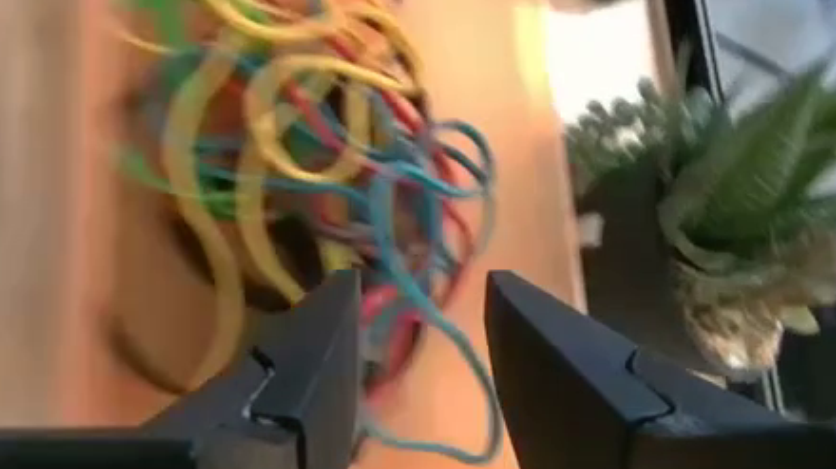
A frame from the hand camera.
the small spiky green plant lateral side vs the fingertips:
right
the small spiky green plant ahead of fingertips along the gripper's axis:
94 millimetres
